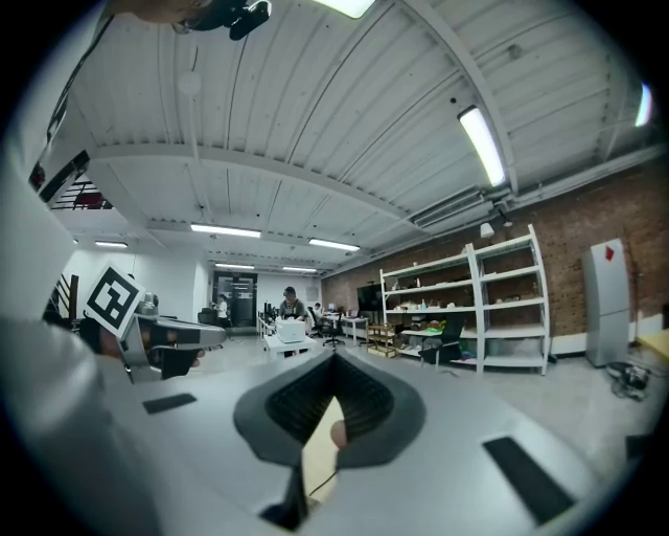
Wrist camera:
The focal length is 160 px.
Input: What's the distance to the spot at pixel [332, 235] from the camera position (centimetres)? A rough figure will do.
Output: approximately 368 cm
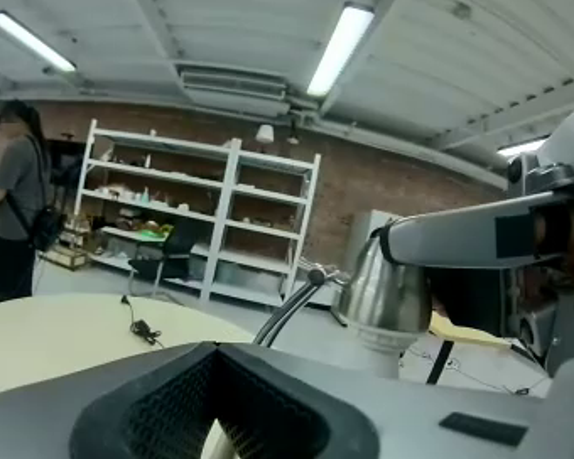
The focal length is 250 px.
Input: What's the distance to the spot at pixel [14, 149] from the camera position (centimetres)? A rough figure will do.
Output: approximately 76 cm
